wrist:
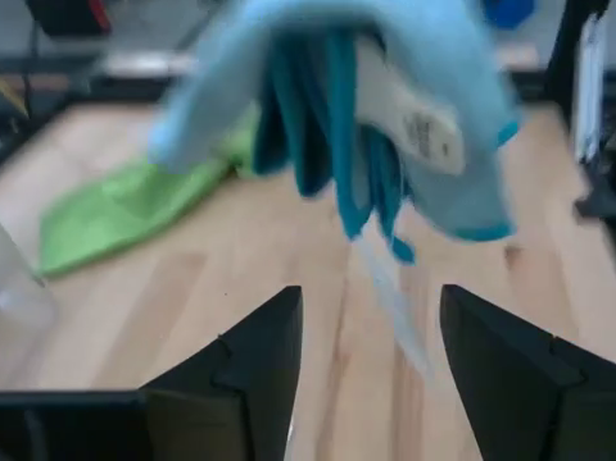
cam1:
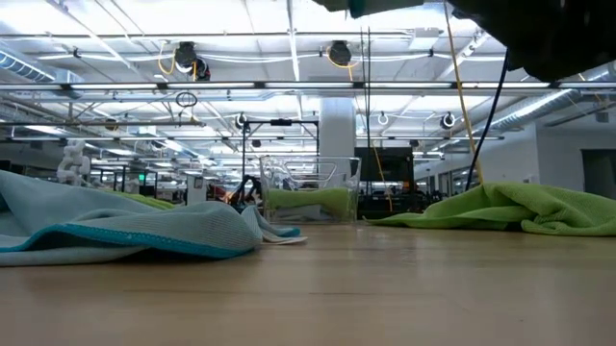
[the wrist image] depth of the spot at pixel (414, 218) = 41.5 cm.
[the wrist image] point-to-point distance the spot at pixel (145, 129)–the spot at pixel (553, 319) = 56.4 cm.
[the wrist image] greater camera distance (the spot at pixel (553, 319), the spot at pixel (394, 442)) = The spot at pixel (553, 319).
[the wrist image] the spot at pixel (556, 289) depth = 33.5 cm.
